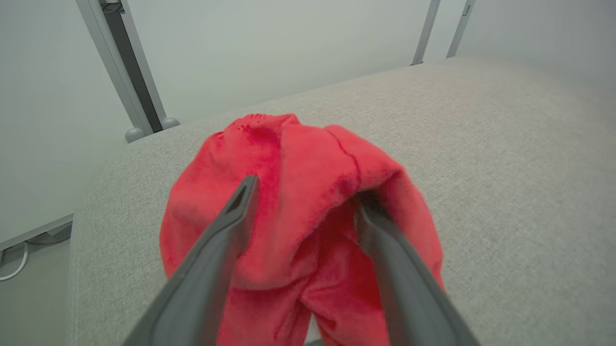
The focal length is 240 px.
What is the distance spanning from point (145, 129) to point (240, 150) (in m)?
0.548

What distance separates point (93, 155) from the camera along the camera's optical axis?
50.6 centimetres

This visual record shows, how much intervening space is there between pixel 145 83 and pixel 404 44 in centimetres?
93.6

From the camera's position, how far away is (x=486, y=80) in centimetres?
46.7

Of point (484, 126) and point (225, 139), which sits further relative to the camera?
point (484, 126)

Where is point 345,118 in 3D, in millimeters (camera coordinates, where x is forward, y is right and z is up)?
(326, 56, 74)

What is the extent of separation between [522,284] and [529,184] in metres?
0.127

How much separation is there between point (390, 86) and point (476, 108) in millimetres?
143

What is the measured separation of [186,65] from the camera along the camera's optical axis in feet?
1.719

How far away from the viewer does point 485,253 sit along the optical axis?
17.8 centimetres

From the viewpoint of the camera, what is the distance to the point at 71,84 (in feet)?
1.379

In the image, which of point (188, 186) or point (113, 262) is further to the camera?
point (113, 262)

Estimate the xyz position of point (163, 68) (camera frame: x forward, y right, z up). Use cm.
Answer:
(50.1, -31.0, 22.5)

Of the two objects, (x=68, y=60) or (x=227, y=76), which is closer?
(x=68, y=60)

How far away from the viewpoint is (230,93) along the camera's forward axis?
0.628 m

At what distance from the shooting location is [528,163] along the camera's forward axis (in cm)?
26.1

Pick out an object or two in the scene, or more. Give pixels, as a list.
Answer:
- garment (308, 159)

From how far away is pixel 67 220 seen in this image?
1.777ft
